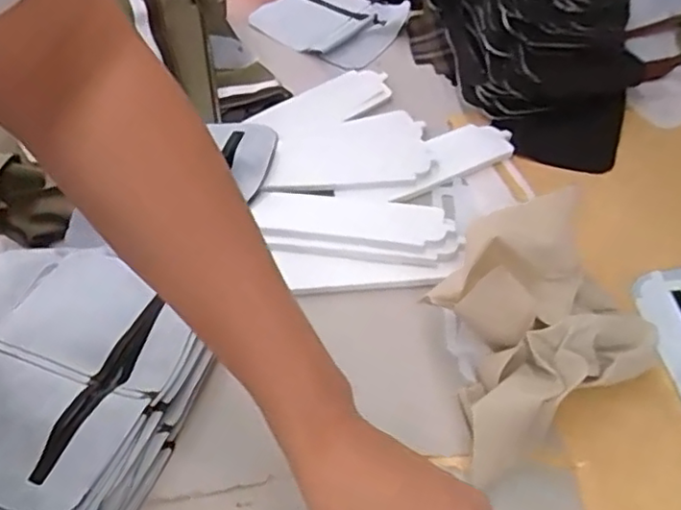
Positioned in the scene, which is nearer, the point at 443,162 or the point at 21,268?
the point at 21,268

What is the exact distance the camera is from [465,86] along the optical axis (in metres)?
0.644

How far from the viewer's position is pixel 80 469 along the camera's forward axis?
40.1cm

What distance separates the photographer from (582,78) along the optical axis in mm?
604

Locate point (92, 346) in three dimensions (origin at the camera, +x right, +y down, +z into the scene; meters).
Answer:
(-0.178, 0.065, 0.461)

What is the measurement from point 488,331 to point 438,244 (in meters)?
0.097

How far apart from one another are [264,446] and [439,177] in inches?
11.55

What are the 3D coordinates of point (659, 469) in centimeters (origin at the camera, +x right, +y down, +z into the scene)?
(21.1, 14.1, 42.1)

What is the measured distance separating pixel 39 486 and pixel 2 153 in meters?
0.294

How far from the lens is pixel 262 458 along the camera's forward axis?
1.400 ft

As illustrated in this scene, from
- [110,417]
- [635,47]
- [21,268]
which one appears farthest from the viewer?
[635,47]

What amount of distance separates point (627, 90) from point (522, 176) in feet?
0.485

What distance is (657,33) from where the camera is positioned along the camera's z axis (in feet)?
2.177

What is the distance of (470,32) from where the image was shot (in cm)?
61.1

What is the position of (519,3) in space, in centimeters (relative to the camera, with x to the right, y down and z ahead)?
(16.2, -22.9, 57.5)

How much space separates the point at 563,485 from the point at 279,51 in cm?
54.2

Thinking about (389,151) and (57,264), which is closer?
(57,264)

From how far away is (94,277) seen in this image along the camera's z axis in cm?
51.8

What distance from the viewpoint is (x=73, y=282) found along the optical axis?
512 mm

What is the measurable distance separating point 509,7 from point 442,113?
12.3 cm

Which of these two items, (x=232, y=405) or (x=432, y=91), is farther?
(x=432, y=91)

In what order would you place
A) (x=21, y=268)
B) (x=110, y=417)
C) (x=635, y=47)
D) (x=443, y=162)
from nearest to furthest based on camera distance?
(x=110, y=417) < (x=21, y=268) < (x=443, y=162) < (x=635, y=47)

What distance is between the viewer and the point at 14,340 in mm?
466
